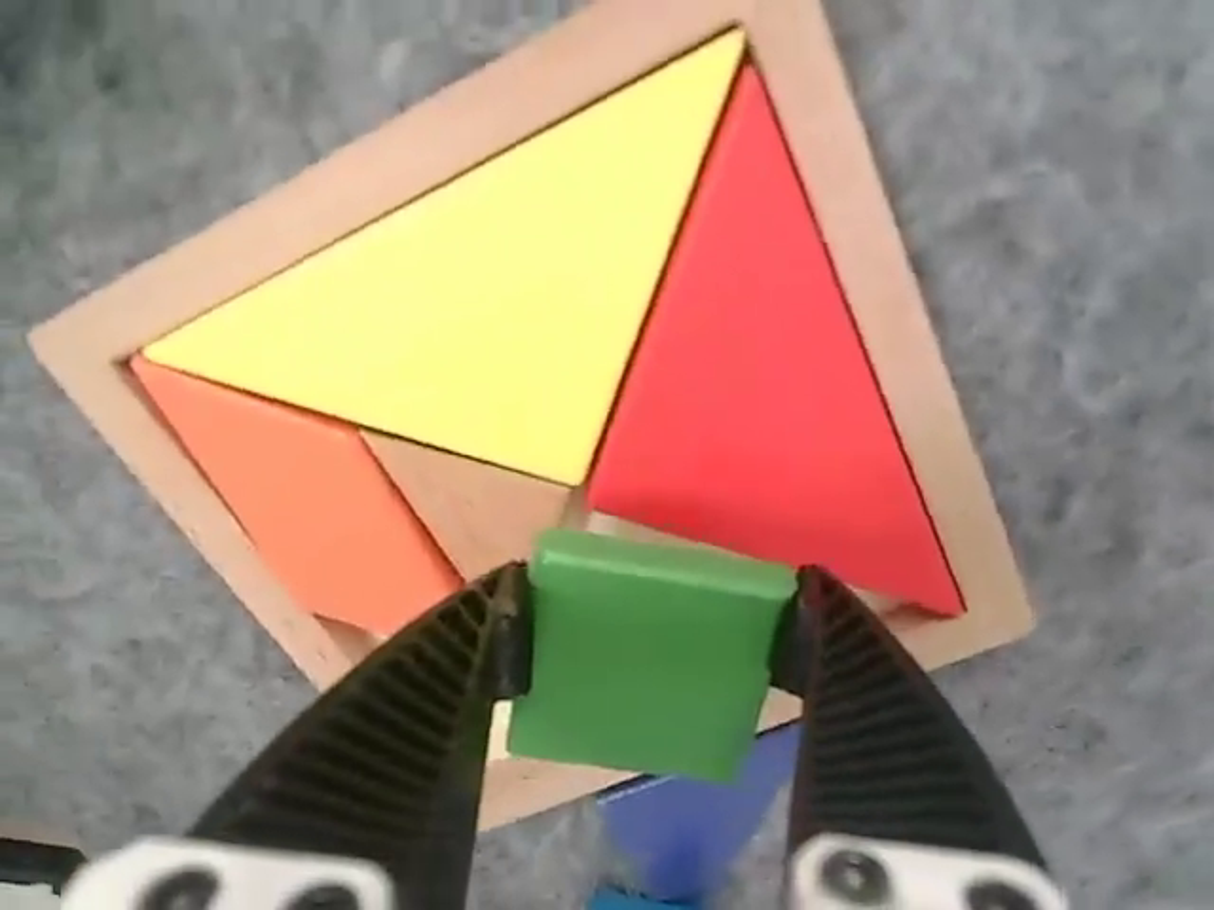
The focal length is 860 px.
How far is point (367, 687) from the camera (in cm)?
9.8
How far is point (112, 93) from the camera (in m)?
0.122
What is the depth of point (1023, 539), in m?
0.162
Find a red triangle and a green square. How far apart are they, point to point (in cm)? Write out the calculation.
Red triangle: pixel (759, 399), depth: about 13.7 cm
Green square: pixel (651, 666), depth: about 12.5 cm
Offset across the image: about 4.3 cm
Depth offset = 13.7 - 12.5 = 1.2 cm
Distance = sqrt(offset across the image^2 + depth offset^2) = sqrt(4.3^2 + 1.2^2) = 4.5 cm
